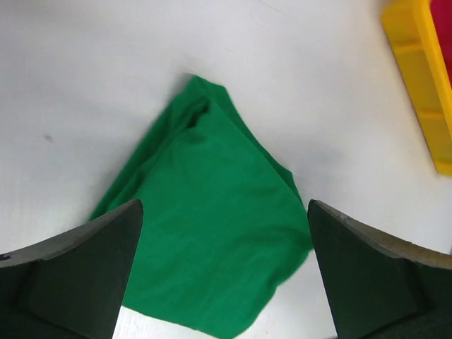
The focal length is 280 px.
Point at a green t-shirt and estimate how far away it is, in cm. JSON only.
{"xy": [212, 240], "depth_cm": 30.8}
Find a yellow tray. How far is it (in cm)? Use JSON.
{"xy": [424, 92], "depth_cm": 40.0}
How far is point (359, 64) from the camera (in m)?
0.369
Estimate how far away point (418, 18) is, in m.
0.321
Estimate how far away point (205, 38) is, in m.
0.262
